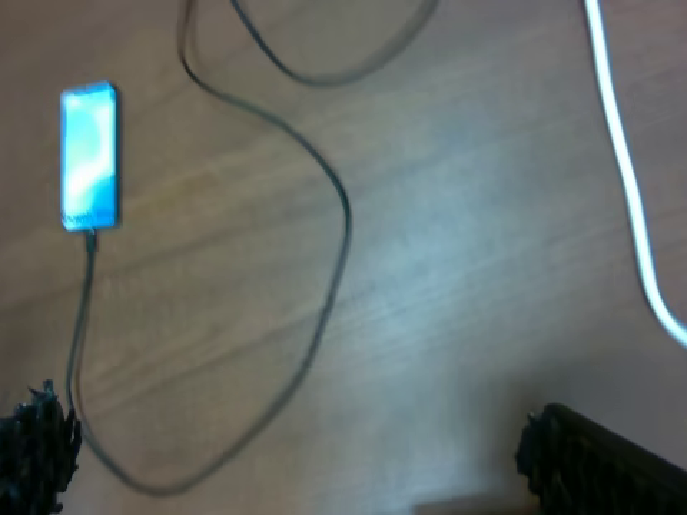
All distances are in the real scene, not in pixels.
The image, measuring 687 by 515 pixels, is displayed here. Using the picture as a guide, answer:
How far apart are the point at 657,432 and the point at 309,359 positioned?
0.872 feet

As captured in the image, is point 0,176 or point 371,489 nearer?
point 371,489

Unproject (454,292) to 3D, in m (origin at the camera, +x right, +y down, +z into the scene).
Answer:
(0.090, 0.029, 0.388)

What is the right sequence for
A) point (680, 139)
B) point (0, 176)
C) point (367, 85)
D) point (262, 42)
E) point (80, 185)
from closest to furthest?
1. point (680, 139)
2. point (367, 85)
3. point (262, 42)
4. point (80, 185)
5. point (0, 176)

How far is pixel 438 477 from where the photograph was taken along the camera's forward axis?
1.251 ft

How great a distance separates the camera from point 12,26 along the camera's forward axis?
0.548 m

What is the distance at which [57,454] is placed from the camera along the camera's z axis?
0.084 meters

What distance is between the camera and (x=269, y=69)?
0.447 meters

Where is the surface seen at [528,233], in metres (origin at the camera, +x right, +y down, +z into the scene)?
(0.146, -0.019, 0.377)

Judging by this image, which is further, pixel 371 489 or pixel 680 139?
pixel 371 489

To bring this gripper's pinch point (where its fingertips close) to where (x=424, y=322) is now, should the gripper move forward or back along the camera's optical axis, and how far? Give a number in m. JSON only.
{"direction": "forward", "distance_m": 0.298}

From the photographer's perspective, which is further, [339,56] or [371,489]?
[339,56]

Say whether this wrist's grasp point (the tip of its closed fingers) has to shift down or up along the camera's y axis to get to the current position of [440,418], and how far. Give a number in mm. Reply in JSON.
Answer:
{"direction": "down", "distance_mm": 97}

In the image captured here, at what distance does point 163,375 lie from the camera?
1.492 feet

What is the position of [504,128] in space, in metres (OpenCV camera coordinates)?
(0.131, -0.106, 0.387)

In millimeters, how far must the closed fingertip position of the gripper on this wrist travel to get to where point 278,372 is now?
340

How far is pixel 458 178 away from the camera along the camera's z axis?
39.4 centimetres

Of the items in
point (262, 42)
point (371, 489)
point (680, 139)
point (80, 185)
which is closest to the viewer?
point (680, 139)

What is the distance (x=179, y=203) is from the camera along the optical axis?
18.25 inches

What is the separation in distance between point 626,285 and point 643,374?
0.213 feet

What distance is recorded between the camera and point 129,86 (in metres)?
0.492

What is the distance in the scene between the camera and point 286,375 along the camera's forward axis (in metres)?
0.421

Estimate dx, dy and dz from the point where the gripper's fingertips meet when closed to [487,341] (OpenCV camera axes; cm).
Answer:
(12.1, 3.2, 28.5)

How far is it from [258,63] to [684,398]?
0.449m

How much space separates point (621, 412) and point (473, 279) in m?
0.141

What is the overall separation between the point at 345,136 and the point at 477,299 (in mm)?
183

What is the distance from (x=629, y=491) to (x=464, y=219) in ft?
1.082
